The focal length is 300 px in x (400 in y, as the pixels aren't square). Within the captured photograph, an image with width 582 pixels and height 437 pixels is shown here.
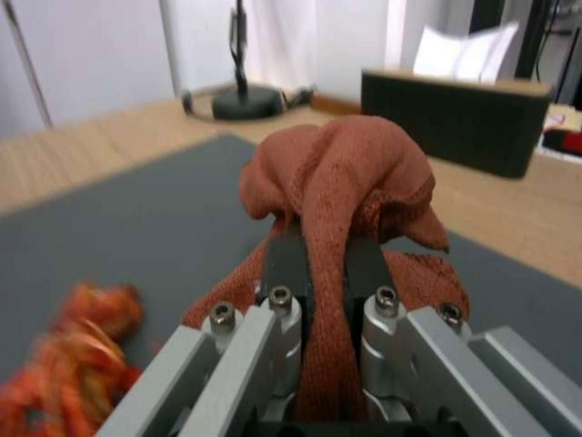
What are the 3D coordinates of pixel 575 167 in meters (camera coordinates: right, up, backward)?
(0.382, 0.052, -0.395)

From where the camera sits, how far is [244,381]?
0.203 ft

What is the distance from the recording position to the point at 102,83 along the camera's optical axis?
3.185 feet

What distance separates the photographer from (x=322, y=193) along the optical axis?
0.117 metres

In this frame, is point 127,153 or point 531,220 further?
point 127,153

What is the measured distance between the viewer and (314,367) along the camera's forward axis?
0.090 metres

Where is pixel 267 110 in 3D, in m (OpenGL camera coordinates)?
(-0.046, 0.161, -0.584)

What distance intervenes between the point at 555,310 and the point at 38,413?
0.348m

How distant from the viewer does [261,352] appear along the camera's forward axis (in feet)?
0.228

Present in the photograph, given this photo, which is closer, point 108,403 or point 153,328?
point 108,403

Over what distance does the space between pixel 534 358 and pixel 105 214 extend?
1.249 feet

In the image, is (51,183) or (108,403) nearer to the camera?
(108,403)

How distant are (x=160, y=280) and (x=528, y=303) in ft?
0.975

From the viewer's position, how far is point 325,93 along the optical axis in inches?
24.96

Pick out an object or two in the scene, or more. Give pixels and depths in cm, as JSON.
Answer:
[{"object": "shrimp", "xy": [67, 357], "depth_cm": 15.7}, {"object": "towel", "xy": [339, 164], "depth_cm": 12.3}]

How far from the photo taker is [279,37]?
0.722 m

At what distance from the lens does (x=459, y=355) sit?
0.212ft

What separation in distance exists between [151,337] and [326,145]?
165 mm
